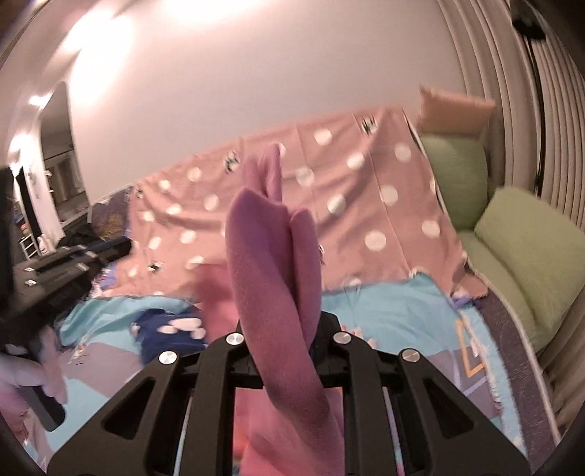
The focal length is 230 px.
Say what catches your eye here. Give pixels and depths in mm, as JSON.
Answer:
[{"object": "bed", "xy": [384, 311], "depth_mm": 438}]

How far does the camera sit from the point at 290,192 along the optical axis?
832 mm

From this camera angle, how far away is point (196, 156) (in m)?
0.975

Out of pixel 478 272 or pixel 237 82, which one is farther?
pixel 237 82

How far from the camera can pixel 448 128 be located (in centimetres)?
69.3

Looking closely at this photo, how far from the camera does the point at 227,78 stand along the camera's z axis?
33.79 inches

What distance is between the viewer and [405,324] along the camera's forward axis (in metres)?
0.386

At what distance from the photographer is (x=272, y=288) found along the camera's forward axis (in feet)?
0.233

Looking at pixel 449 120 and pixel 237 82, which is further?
pixel 237 82

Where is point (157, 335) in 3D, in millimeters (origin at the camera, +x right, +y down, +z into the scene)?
(-242, 179, 334)

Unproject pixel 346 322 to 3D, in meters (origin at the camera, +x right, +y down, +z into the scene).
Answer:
(0.122, 0.181, 0.447)

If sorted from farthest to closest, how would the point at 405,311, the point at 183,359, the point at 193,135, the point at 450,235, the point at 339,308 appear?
the point at 193,135 > the point at 450,235 > the point at 339,308 > the point at 405,311 > the point at 183,359

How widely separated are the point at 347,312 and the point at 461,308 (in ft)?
0.880

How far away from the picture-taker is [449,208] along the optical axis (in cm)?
70.1

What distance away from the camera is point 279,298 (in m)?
0.070

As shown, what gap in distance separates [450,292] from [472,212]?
518mm

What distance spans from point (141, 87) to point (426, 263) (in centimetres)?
164.2

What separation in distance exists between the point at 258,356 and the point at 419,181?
33.04 inches
